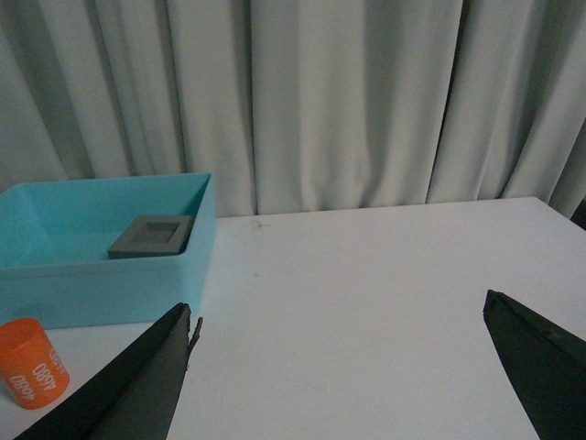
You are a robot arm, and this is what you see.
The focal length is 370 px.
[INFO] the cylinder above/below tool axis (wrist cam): 213mm down.
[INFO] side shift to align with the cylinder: 256mm to the left.
